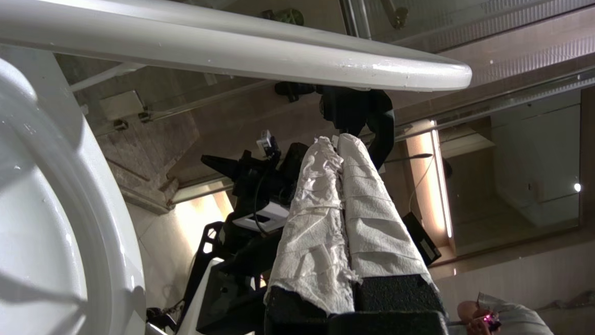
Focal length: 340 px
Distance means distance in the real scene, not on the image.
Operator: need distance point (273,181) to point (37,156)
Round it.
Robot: I get 14in.
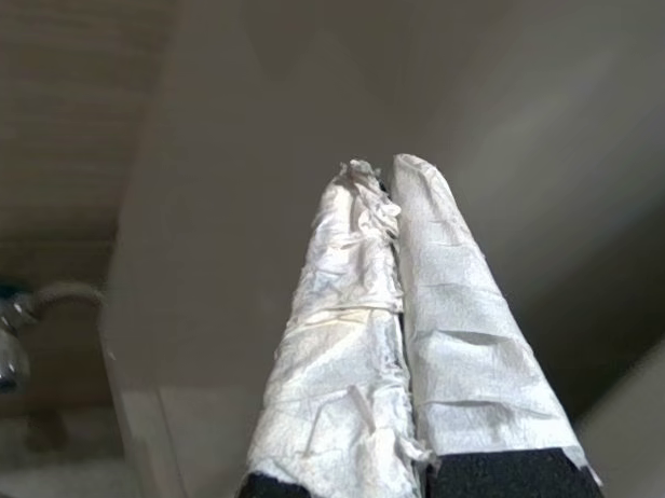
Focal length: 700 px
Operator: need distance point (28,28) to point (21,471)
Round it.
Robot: I get 20in.
